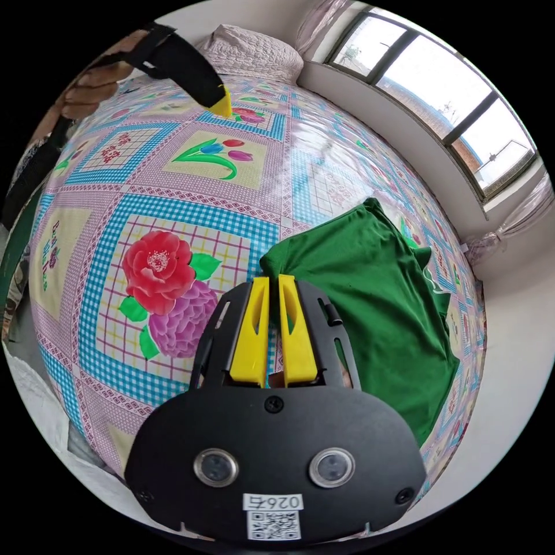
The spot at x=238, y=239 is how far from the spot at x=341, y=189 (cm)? It comes to 27.8cm.
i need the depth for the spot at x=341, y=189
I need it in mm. I'd estimate 322mm.
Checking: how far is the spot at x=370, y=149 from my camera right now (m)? Roughly 0.571m from the viewpoint.
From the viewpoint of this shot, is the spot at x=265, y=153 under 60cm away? yes
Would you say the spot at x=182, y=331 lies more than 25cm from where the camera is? no
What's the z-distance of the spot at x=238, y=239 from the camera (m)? The depth is 0.201m.
